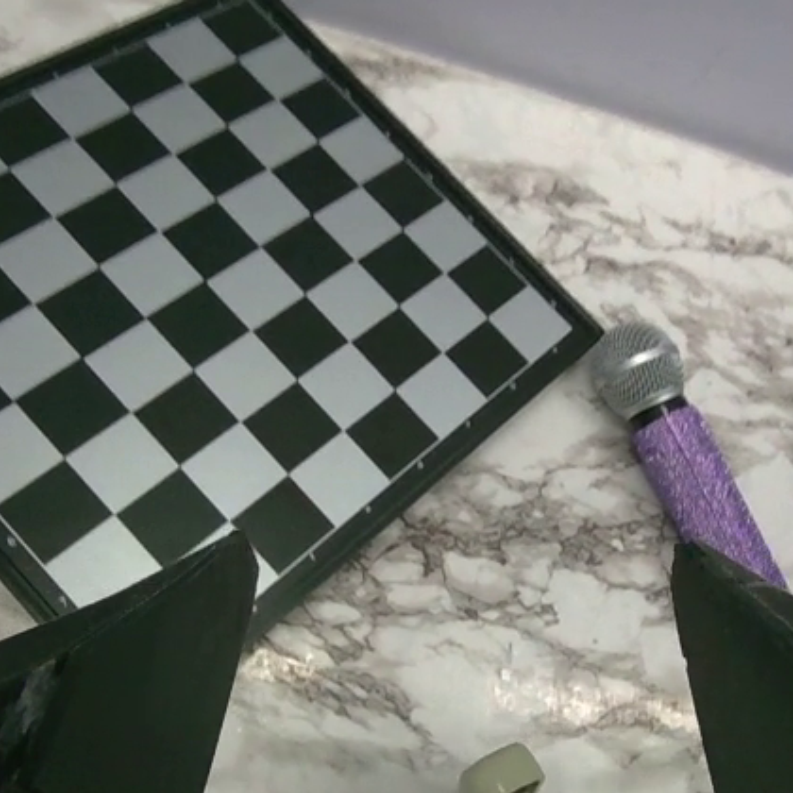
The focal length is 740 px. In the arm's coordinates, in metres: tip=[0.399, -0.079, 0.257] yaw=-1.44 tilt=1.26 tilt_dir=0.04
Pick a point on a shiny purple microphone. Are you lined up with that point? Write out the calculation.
Shiny purple microphone: at (635, 367)
Going straight down, the gripper lands at: (349, 671)
Offset right in the picture ≈ 0.139 m
Offset up in the picture ≈ 0.159 m
Picture right, in the arm's axes = (cos(yaw), sin(yaw)) = (cos(-1.44), sin(-1.44)) = (0.130, -0.991)
Picture up, in the arm's axes = (-sin(yaw), cos(yaw)) = (0.991, 0.130)
Move = offset right × picture right + offset up × picture up = 0.139 × (0.130, -0.991) + 0.159 × (0.991, 0.130) = (0.176, -0.117) m
New position = tip + move = (0.399, -0.079) + (0.176, -0.117) = (0.575, -0.196) m
Length of the move = √(0.176² + (-0.117)²) = 0.211 m
Lined up (within 0.02 m)? 0.211 ≥ 0.02, so no
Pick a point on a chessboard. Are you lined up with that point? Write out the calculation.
Chessboard: at (195, 301)
Going straight down, the gripper lands at: (349, 671)
Offset right in the picture ≈ -0.092 m
Offset up in the picture ≈ 0.179 m
Picture right, in the arm's axes = (cos(yaw), sin(yaw)) = (cos(-1.44), sin(-1.44)) = (0.130, -0.991)
Picture up, in the arm's axes = (-sin(yaw), cos(yaw)) = (0.991, 0.130)
Move = offset right × picture right + offset up × picture up = -0.092 × (0.130, -0.991) + 0.179 × (0.991, 0.130) = (0.165, 0.114) m
New position = tip + move = (0.399, -0.079) + (0.165, 0.114) = (0.564, 0.035) m
Length of the move = √(0.165² + 0.114²) = 0.201 m
Lined up (within 0.02 m)? 0.201 ≥ 0.02, so no
